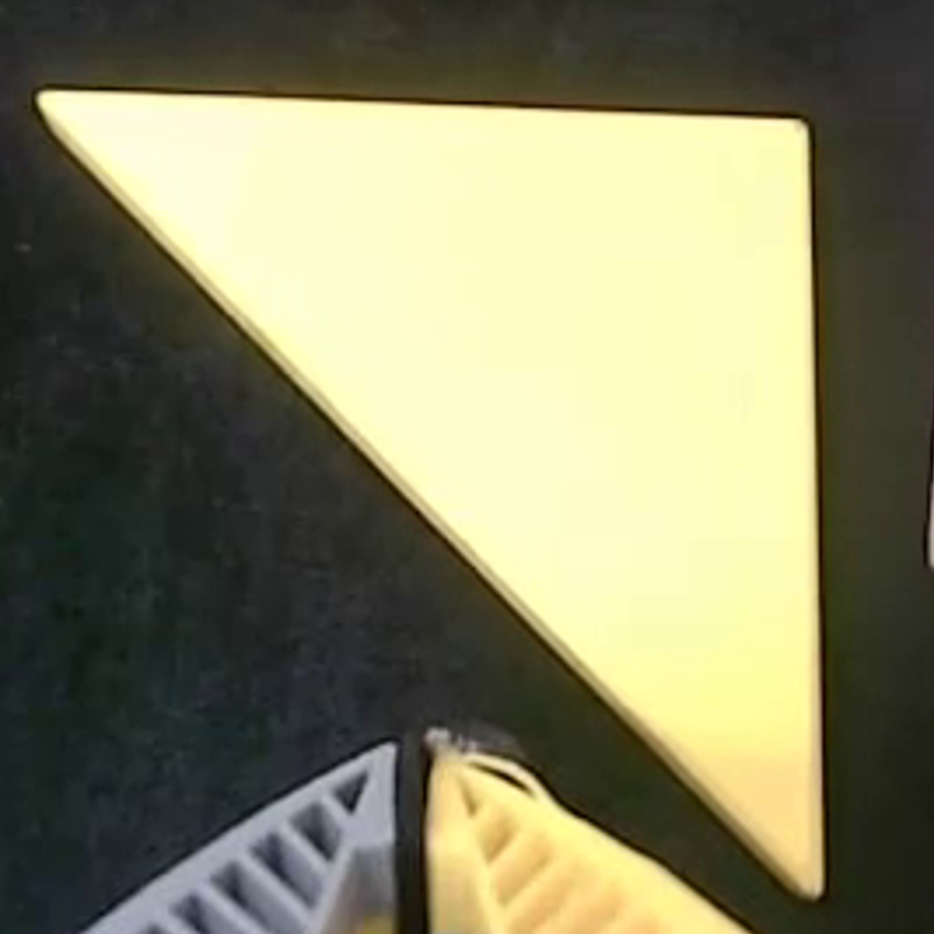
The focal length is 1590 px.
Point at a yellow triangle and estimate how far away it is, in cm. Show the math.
Position in the image: (568, 400)
Endpoints: (414, 507), (807, 123)
Apparent size = √((807 - 414)² + (507 - 123)²) = 549 px
Real size ≈ 5.0 cm
Depth = focal length × real size / apparent size = 1590 × 5.0 / 549 = 14.5 cm
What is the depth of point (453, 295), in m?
0.142
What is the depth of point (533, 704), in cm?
13.8
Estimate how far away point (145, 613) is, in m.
0.139
